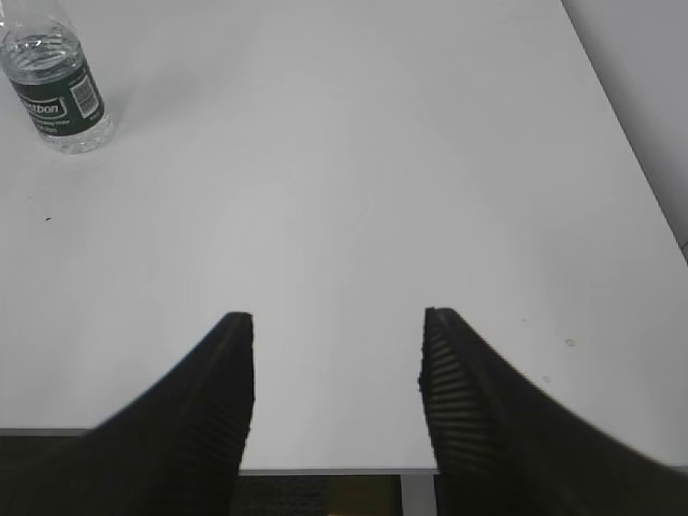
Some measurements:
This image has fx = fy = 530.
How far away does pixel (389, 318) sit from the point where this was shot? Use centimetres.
40.5 cm

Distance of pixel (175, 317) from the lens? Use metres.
0.392 m

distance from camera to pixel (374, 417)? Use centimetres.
35.9 cm

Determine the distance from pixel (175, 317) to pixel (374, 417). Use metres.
0.162 m

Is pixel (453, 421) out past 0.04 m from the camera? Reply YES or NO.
YES

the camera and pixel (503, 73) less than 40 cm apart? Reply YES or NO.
NO

